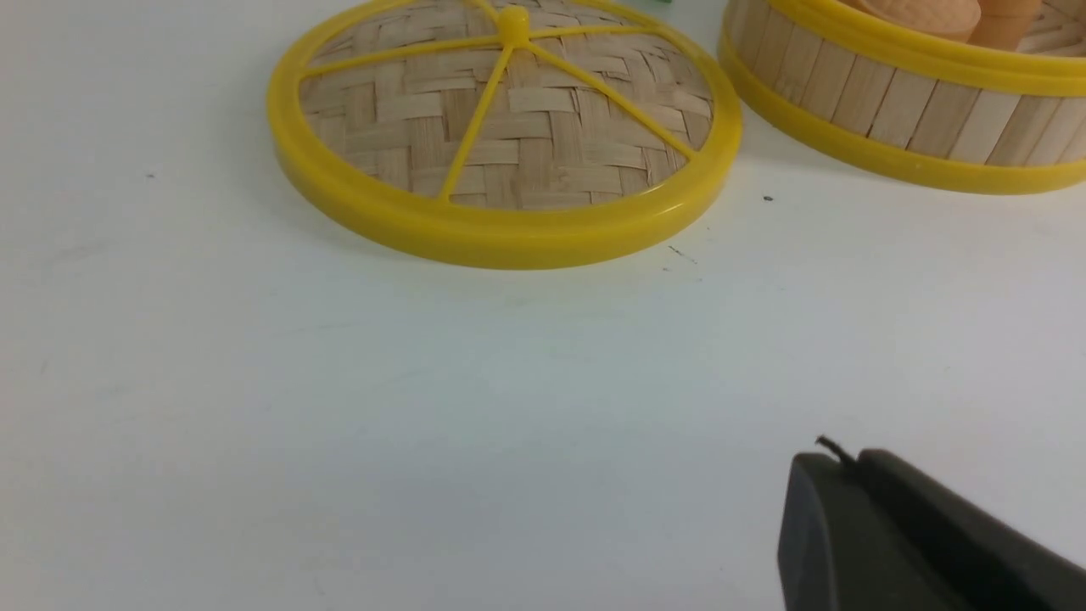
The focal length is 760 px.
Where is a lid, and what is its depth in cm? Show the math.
Location: (506, 132)
Endpoints: (274, 134), (739, 134)
Span in pixels = 739 - 274 = 465 px
Real span ≈ 20.9 cm
Distance from the camera = focal length × real span / span in pixels = 760 × 20.9 / 465 = 34.2 cm
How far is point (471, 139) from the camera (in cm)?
31.9
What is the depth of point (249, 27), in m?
0.42
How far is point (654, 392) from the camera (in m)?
0.27
